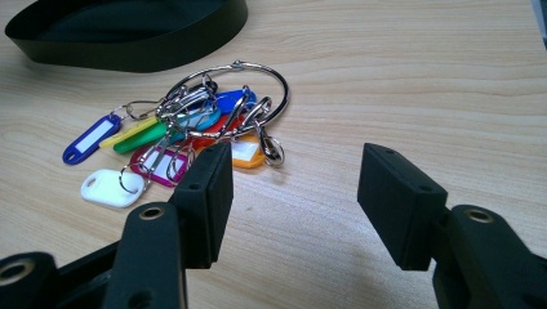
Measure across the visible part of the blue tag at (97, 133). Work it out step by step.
Physical size ≈ 4.6 cm
Endpoints: (64, 162), (117, 117)
Size in pixels = √((117 − 64)² + (162 − 117)²) = 70 px
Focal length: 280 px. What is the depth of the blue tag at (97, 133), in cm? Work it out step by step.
Depth = focal length × physical size ÷ size in pixels = 280 × 4.6 ÷ 70 = 18.4 cm
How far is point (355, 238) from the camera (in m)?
0.125
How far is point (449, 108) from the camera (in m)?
0.161
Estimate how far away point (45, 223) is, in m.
0.164
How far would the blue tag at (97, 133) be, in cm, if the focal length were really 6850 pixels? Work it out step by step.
Depth = focal length × physical size ÷ size in pixels = 6850 × 4.6 ÷ 70 = 450.1 cm
